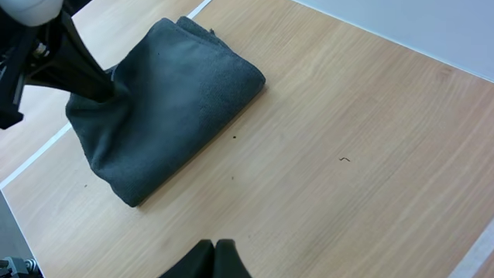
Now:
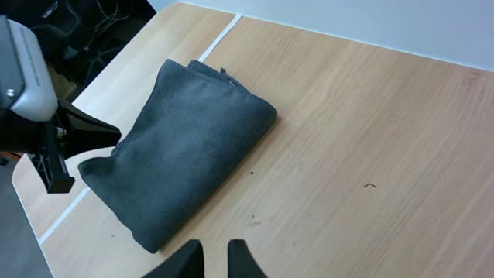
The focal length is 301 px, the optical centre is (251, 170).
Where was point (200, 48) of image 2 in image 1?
[190, 5]
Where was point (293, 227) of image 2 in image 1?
[271, 191]
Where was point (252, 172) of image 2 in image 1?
[234, 136]
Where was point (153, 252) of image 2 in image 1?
[132, 206]
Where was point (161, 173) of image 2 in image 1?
[144, 128]
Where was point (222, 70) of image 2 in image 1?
[212, 31]
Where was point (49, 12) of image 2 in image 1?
out of view
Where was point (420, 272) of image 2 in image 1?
[379, 237]
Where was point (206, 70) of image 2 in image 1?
[196, 29]
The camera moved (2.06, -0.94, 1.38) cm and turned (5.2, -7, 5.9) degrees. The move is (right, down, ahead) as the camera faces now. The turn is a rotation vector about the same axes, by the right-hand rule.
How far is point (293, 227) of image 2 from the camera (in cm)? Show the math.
In image 1: (271, 191)
Lens distortion: small
With the camera's turn undone = (271, 191) rotated by (-5.2, 7, -5.9) degrees = (312, 215)
Shift in x = 312 - 293 = 19 px
Pixels from centre = 312 - 251 = 61 px
Depth = (focal length × move right - pixels from centre × move ahead) / shift = (301 × 2.06 - 61 × 1.38) / 19 = (620.06 - 84.18) / 19 = 535.88 / 19 = 28.2 cm
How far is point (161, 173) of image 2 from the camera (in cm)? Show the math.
In image 1: (144, 128)
Lens distortion: small
With the camera's turn undone = (144, 128) rotated by (-5.2, 7, -5.9) degrees = (182, 165)
Shift in x = 182 - 161 = 21 px
Pixels from centre = 182 - 251 = -69 px
Depth = (focal length × move right - pixels from centre × move ahead) / shift = (301 × 2.06 - (-69) × 1.38) / 21 = (620.06 - (-95.22)) / 21 = 715.28 / 21 = 34.1 cm
